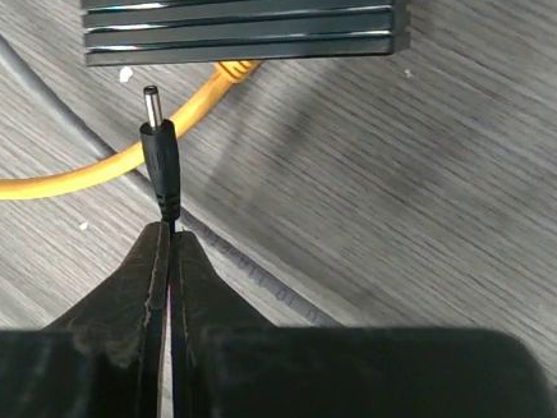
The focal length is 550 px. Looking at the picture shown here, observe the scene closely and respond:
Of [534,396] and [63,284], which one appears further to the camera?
[63,284]

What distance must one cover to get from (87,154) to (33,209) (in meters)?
0.04

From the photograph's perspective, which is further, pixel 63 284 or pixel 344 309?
pixel 63 284

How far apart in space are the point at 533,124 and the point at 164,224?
88 millimetres

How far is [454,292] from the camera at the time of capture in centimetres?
15.7

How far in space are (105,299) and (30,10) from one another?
12.2 centimetres

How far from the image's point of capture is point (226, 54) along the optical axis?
0.11m

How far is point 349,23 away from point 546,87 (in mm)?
55

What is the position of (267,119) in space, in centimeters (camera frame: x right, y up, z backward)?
(-0.4, 2.5, -15.4)

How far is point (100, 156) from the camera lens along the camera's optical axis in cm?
17.2

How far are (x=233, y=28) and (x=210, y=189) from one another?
0.07 metres

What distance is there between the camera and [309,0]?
100mm

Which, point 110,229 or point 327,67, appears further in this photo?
point 110,229

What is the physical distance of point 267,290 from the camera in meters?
0.18

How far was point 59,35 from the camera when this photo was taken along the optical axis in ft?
0.54

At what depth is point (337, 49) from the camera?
10.2 cm

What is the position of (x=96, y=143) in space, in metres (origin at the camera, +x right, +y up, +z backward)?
(-0.059, 0.021, -0.171)

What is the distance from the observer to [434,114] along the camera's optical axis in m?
0.14

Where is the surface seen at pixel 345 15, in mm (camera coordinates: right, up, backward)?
(11, 34, -99)

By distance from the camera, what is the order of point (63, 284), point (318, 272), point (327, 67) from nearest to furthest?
point (327, 67) < point (318, 272) < point (63, 284)

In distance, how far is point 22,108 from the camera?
183 mm

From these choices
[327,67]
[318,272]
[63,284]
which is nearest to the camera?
[327,67]

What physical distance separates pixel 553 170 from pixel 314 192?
2.22 inches
